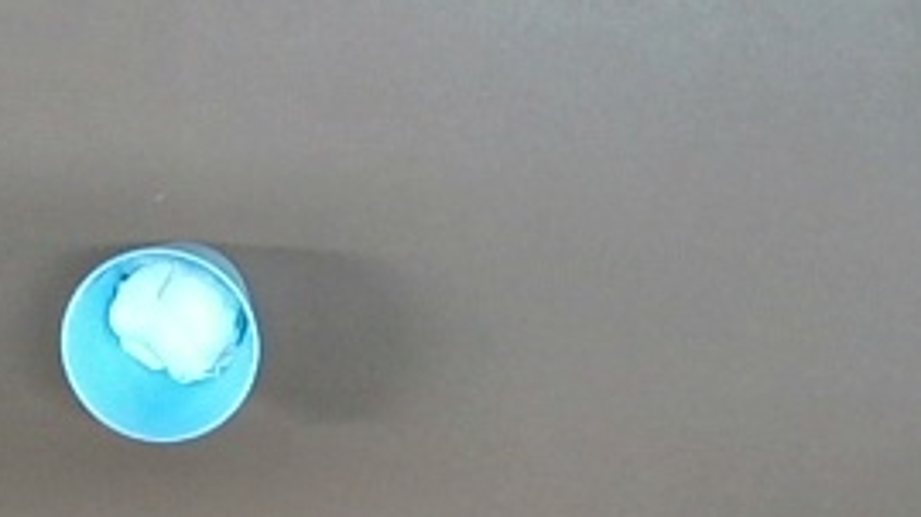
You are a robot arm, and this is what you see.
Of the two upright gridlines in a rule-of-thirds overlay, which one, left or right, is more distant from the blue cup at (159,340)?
right
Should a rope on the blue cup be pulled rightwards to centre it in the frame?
yes
